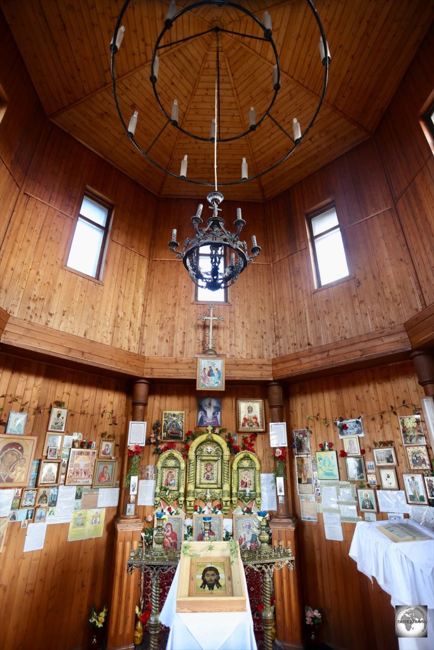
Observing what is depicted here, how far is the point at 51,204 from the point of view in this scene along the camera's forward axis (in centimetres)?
619

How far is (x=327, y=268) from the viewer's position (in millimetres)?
6895

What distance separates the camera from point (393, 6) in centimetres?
523

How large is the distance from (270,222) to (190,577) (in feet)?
22.9

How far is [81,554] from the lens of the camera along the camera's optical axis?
18.4 feet

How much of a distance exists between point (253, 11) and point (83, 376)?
672 cm

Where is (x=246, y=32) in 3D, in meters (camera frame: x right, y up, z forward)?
(0.53, 5.16, 6.16)

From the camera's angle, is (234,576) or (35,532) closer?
(234,576)

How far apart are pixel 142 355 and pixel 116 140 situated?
14.6 feet

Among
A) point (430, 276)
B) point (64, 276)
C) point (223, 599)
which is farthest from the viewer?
point (64, 276)

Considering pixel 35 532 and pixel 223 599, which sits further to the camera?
pixel 35 532

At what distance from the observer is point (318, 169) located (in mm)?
7562

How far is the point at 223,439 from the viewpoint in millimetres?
6609

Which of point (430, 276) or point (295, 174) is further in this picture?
point (295, 174)

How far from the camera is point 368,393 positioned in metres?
5.91

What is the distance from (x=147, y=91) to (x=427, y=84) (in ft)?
15.7

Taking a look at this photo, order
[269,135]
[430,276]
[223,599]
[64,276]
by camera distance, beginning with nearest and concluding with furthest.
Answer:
1. [223,599]
2. [430,276]
3. [64,276]
4. [269,135]

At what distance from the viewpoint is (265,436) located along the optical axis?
22.0ft

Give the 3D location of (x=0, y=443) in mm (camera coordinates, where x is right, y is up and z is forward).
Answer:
(-3114, -1708, 5039)

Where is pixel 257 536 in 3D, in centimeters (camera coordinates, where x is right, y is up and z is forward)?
(70, -371, 614)

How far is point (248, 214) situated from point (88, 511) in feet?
22.6

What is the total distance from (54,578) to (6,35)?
8195 millimetres

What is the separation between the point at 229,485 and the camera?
6359 mm
